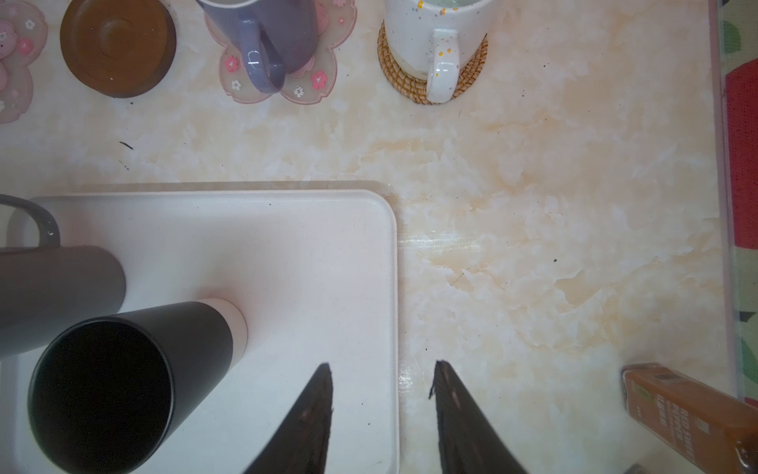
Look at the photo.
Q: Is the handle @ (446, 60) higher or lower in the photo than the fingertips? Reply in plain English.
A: The handle @ (446, 60) is higher in the photo.
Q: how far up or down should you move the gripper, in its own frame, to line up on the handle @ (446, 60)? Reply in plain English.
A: In the gripper's own frame, the vertical correction needed to align with the handle @ (446, 60) is 10 centimeters up.
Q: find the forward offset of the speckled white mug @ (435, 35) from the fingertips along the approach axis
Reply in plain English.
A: Along where the gripper points, the separation between its tips and the speckled white mug @ (435, 35) is 15 centimeters.
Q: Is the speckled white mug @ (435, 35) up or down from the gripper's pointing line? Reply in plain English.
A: For pointing at the speckled white mug @ (435, 35), the required vertical shift in gripper coordinates is up.
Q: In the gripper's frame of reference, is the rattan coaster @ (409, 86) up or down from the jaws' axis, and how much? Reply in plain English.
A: The gripper's vertical error to the rattan coaster @ (409, 86), expressed in its own frame, is 9 centimeters up.
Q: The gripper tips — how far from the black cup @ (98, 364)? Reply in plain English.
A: The straight-line distance between the gripper tips and the black cup @ (98, 364) is 22 centimeters.
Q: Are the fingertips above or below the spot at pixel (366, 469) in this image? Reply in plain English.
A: In the image, the fingertips are above the spot at pixel (366, 469).
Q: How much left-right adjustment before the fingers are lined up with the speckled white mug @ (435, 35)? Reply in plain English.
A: For the fingers to line up with the speckled white mug @ (435, 35), the hand should shift 4 centimeters to the right.
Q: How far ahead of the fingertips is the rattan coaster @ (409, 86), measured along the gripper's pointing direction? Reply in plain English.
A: In the pointing direction, the distance still to close between the jaws and the rattan coaster @ (409, 86) is 23 centimeters.
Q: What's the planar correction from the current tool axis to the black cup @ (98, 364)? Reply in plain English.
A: The alignment correction needed for the black cup @ (98, 364) in the gripper's own frame is 19 centimeters to the left and 7 centimeters down.
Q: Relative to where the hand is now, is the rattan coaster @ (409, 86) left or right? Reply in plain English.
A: The rattan coaster @ (409, 86) is positioned to the gripper's right.
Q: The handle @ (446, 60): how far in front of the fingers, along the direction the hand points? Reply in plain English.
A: Along where the gripper points, the separation between its tips and the handle @ (446, 60) is 14 centimeters.
